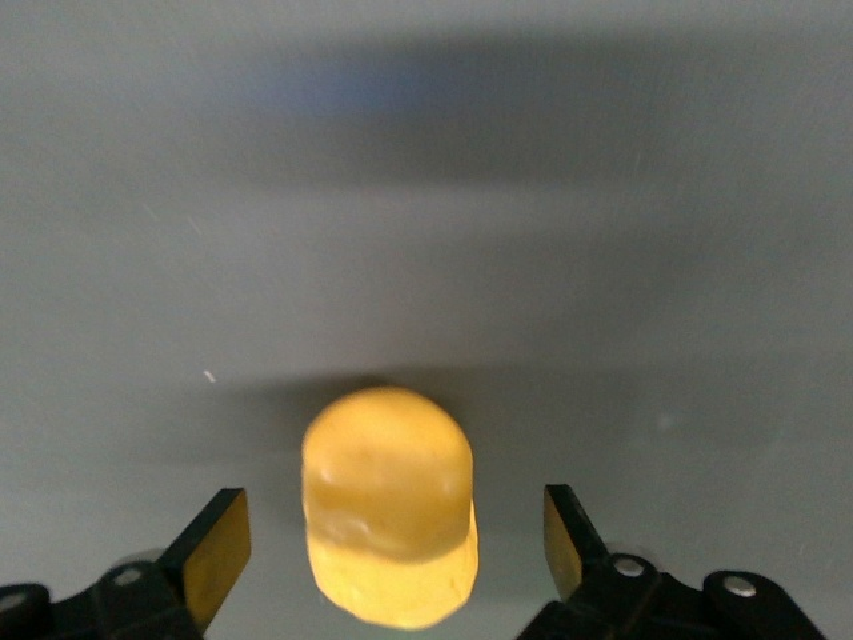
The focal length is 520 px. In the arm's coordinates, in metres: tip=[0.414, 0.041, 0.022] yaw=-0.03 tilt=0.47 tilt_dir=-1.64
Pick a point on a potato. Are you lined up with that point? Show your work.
Potato: at (388, 523)
Where the gripper would land: (398, 521)
Offset right in the image ≈ -0.002 m
Offset up in the image ≈ 0.010 m
Image right, in the arm's axes = (cos(yaw), sin(yaw)) = (cos(-0.03), sin(-0.03)) = (1.000, -0.030)
Image up, in the arm's axes = (-sin(yaw), cos(yaw)) = (0.030, 1.000)
Move = offset right × image right + offset up × image up = -0.002 × (1.000, -0.030) + 0.010 × (0.030, 1.000) = (-0.002, 0.010) m
Goal = tip + move = (0.414, 0.041) + (-0.002, 0.010) = (0.412, 0.051) m
Length of the move = √((-0.002)² + 0.010²) = 0.010 m
Lined up (within 0.02 m)? 0.010 < 0.02, so yes
